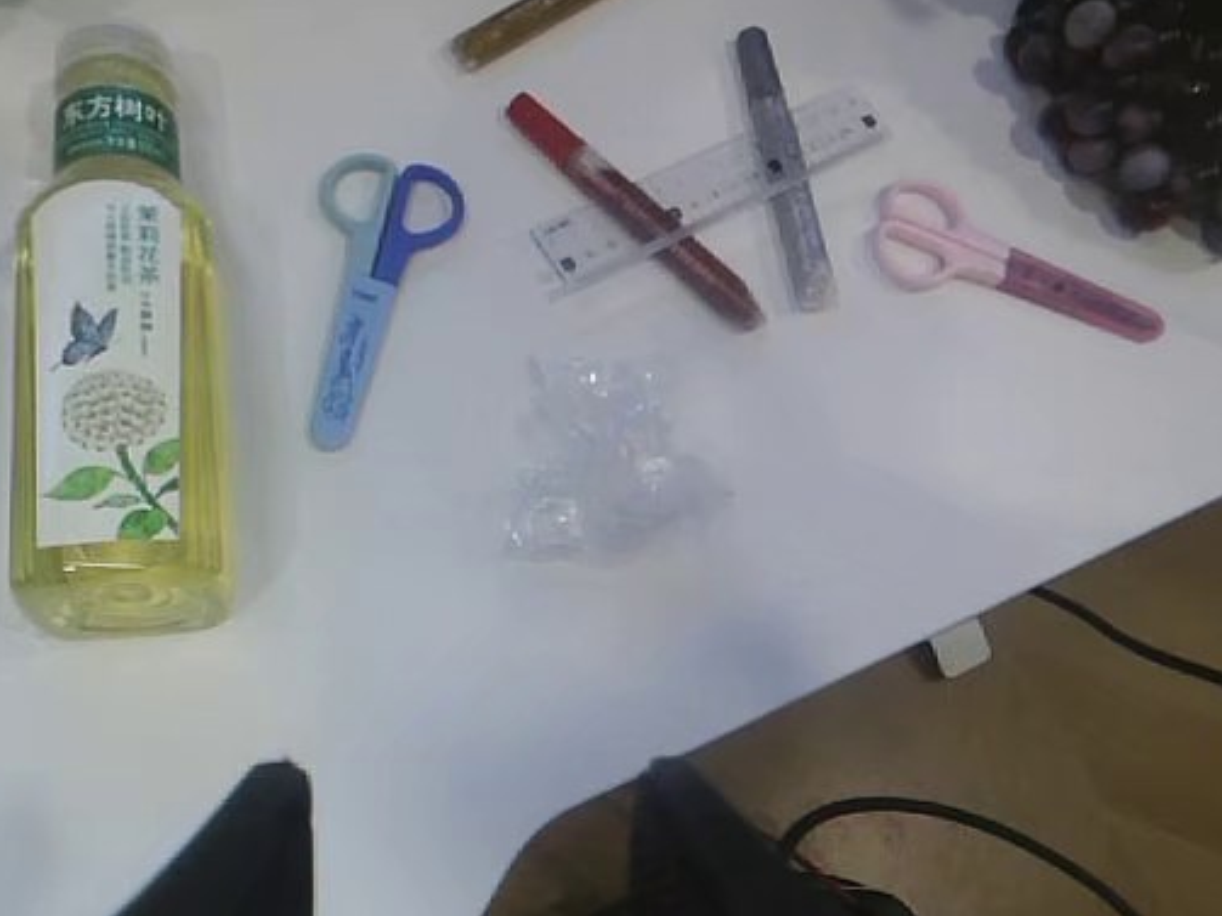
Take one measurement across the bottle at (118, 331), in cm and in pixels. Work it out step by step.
Actual size ≈ 5.9 cm
Endpoints: (18, 331), (222, 331)
Size in the image = 222 - 18 = 204 px
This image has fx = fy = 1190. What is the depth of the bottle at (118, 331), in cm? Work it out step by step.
Distance from the camera = focal length × actual size / size in the image = 1190 × 5.9 / 204 = 34.4 cm
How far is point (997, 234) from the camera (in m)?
0.494
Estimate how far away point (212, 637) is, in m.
0.384
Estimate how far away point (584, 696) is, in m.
0.396
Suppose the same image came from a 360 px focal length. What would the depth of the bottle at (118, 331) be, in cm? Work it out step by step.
Distance from the camera = focal length × actual size / size in the image = 360 × 5.9 / 204 = 10.4 cm
